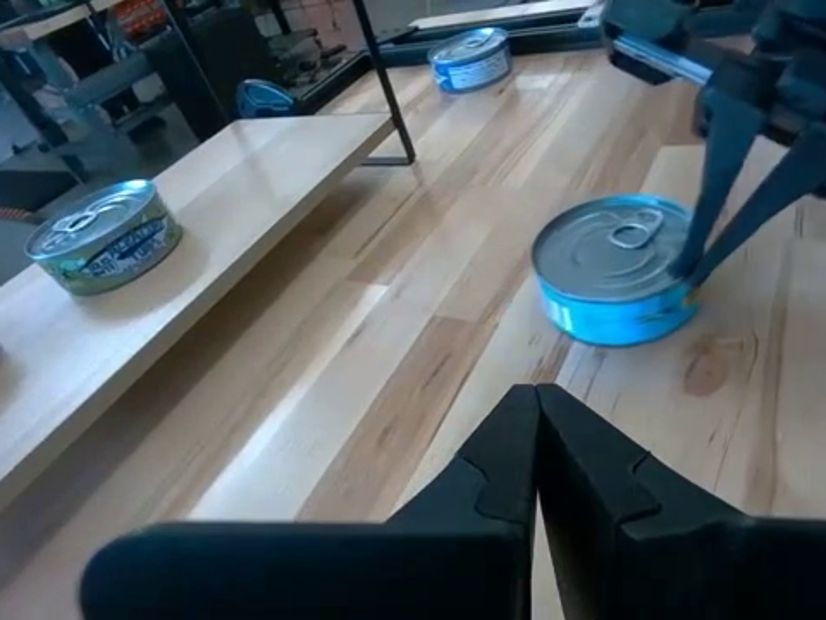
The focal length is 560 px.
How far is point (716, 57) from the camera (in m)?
0.24
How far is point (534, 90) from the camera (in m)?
0.53
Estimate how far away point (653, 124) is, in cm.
42.7
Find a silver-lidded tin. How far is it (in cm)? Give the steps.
Pixel: (112, 233)
Opposite edges: (49, 273), (162, 204)
Span in the image = √((162 − 49)² + (273 − 204)²) = 132 px
True span ≈ 8.0 cm
Distance = focal length × true span ÷ span in the image = 560 × 8.0 ÷ 132 = 33.9 cm
